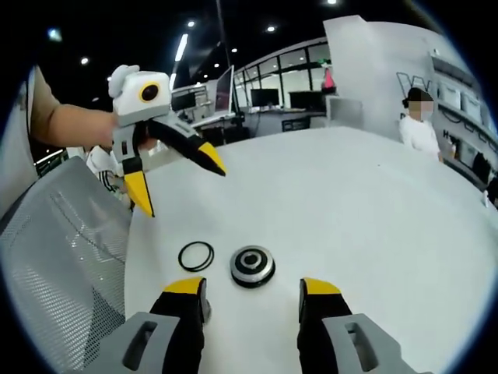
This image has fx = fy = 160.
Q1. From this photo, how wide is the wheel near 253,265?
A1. It's about 4.3 centimetres across.

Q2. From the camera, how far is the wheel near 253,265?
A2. About 14.4 centimetres.

